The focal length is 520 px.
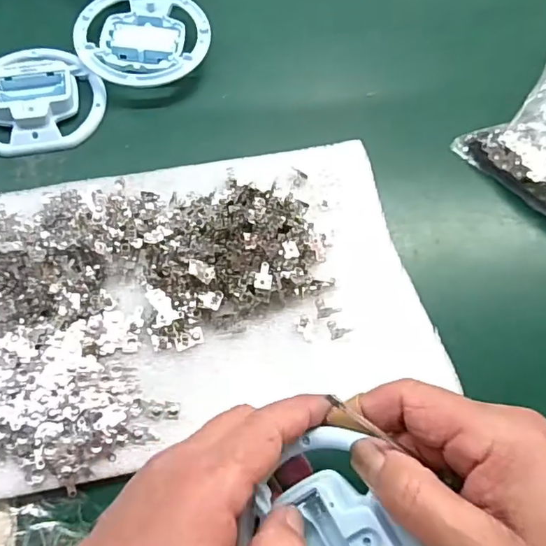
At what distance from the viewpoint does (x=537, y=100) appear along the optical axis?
1.311ft

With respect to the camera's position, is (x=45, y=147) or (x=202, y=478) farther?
(x=45, y=147)

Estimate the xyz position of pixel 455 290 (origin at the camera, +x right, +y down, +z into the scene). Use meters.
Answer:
(0.121, 0.010, 0.365)

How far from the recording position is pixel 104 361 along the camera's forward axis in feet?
0.989

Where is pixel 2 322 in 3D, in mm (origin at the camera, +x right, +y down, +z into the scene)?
(-162, 30, 299)

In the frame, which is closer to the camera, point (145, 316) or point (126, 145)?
point (145, 316)

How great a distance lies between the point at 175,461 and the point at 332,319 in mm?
141

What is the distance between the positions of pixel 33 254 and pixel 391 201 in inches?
9.79

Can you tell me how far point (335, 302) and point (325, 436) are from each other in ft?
0.324

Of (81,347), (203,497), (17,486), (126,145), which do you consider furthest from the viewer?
(126,145)

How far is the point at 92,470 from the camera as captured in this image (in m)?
0.282

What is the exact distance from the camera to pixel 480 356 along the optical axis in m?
0.349

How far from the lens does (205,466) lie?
22.0 cm

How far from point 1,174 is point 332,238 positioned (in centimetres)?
24.2

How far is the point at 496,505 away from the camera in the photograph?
0.211 meters

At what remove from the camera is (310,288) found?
338 mm

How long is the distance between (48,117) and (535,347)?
1.214 ft

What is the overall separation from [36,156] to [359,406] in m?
0.281

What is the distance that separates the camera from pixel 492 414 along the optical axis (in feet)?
0.730

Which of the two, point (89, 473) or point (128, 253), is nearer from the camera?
point (89, 473)

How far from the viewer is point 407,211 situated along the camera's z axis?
386mm

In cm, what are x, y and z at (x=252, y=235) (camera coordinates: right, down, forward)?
(-1.4, -2.4, 32.3)

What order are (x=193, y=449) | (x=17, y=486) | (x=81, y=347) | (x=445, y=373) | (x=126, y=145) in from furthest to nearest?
(x=126, y=145) → (x=445, y=373) → (x=81, y=347) → (x=17, y=486) → (x=193, y=449)
